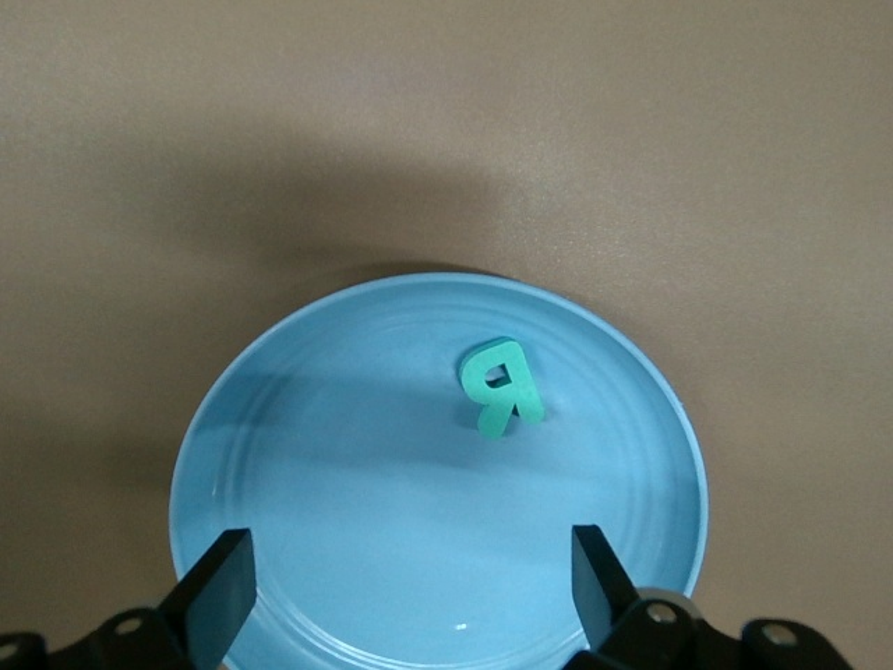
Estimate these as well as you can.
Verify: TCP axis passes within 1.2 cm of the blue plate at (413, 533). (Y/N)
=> N
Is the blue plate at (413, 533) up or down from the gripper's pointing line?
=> down
